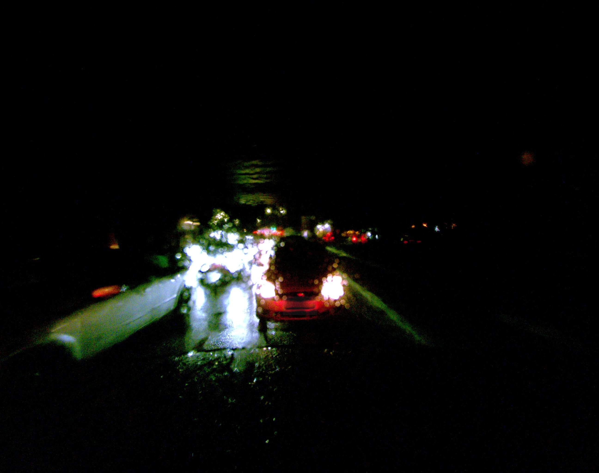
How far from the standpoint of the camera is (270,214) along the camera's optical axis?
79.7m

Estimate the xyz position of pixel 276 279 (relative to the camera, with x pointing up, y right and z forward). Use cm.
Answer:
(-77, -47, 401)

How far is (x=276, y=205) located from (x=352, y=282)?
17.3 m

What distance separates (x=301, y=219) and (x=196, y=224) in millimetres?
21172

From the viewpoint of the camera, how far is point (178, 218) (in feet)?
69.5

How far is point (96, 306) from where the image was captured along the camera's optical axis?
2.36 m

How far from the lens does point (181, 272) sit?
176 inches

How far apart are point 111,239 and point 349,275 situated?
24.8ft

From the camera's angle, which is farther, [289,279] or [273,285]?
[289,279]

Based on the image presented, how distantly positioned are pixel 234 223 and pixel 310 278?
247 feet

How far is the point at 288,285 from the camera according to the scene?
148 inches

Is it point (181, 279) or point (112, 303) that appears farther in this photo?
point (181, 279)

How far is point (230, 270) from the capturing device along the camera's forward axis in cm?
826

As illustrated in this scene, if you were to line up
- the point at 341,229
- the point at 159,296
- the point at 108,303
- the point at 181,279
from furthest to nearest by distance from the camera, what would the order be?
the point at 341,229 > the point at 181,279 > the point at 159,296 > the point at 108,303

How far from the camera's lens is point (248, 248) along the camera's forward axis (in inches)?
443

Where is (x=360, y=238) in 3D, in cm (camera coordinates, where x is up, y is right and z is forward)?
(-1, 861, 3040)

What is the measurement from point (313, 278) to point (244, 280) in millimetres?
4979

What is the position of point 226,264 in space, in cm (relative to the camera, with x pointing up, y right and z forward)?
(-100, -289, 825)

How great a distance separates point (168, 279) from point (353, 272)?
6566 millimetres

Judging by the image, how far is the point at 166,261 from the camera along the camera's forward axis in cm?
425

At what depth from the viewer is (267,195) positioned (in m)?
17.4

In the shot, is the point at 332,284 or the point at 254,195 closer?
the point at 332,284

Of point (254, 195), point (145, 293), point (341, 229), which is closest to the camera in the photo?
point (145, 293)
